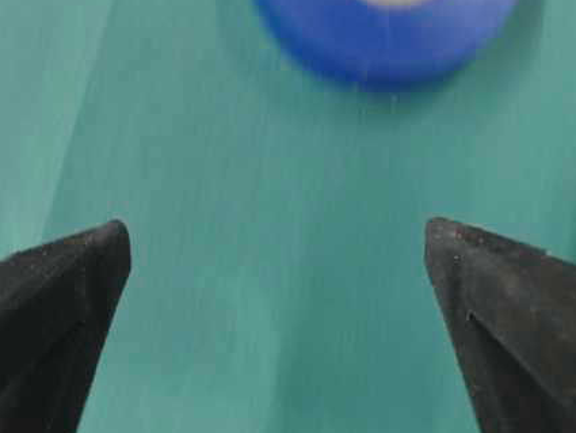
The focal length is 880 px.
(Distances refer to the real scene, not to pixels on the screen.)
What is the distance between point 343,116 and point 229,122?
0.103 feet

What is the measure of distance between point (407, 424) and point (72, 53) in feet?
0.43

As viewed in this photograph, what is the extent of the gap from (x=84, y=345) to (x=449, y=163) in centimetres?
13.8

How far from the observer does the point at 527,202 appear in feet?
0.80

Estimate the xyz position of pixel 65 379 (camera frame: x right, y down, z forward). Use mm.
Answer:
(-32, 24, 128)

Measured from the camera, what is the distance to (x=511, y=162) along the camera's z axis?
24.6cm

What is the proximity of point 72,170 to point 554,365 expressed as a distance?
6.26 inches

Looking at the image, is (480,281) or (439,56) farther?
(439,56)

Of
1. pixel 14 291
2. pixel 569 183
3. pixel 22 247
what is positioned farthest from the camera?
pixel 569 183

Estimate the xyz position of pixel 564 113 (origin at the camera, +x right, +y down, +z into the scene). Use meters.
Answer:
(0.079, -0.029, 0.252)

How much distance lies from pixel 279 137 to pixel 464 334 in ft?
0.37

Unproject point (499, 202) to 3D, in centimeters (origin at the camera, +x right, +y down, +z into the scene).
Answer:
(5.8, -0.4, 24.3)

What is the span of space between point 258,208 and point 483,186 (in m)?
0.06

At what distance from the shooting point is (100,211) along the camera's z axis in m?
0.23

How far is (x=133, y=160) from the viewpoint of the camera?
232mm

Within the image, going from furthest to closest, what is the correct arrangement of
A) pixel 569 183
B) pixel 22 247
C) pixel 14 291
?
pixel 569 183, pixel 22 247, pixel 14 291

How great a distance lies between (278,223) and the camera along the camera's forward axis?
234 millimetres

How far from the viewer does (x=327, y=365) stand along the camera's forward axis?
0.745 feet

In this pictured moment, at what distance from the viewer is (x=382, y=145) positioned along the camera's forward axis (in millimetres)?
242

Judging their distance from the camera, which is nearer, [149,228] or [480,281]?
[480,281]

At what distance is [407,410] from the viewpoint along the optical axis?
0.746 ft

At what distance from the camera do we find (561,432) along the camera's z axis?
121 mm

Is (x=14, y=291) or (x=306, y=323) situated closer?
(x=14, y=291)
